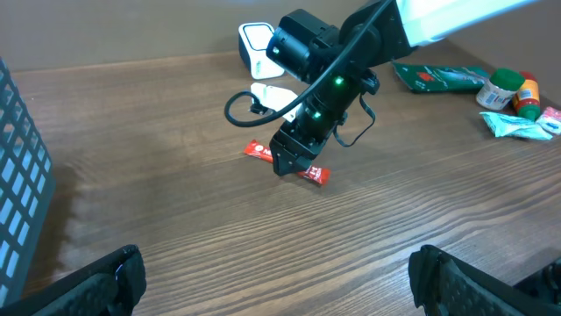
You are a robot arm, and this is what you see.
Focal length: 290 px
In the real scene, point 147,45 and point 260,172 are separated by 17.5 inches, point to point.
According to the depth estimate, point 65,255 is 14.0 inches from the camera.
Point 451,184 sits 20.2 inches from the camera.
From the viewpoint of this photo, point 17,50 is 22.7 inches away.
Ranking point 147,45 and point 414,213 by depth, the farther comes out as point 147,45.
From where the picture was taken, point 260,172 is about 19.0 inches away.
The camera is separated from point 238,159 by 19.6 inches.
